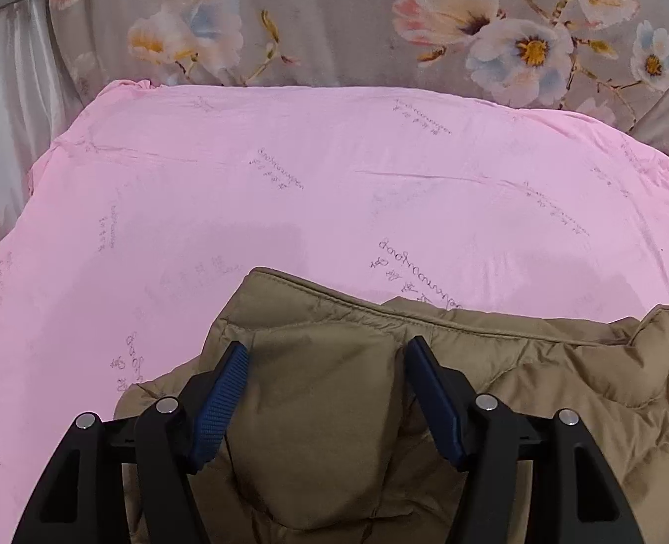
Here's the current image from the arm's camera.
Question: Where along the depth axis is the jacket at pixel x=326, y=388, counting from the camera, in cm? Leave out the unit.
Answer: 11.8

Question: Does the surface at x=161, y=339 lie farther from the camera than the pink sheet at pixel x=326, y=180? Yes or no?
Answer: no

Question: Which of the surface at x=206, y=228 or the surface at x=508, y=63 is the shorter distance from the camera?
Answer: surface at x=206, y=228

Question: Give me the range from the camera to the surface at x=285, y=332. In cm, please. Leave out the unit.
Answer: 12.5

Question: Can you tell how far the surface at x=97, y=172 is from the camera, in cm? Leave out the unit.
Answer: 34.0

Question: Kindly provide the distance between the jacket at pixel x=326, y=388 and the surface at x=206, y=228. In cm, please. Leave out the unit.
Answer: 22.9

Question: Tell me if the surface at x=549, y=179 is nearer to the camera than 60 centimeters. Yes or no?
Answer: yes

